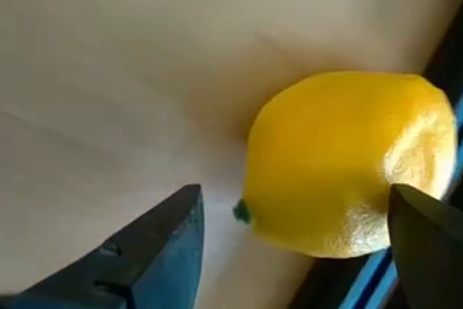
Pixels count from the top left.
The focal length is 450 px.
Suppose the yellow lemon gets flicked horizontally so it crosses the whole picture before leaving. Does it go left or right?
Answer:
left
Swinging the camera right or left: which one points it more at the yellow lemon?
Answer:
right
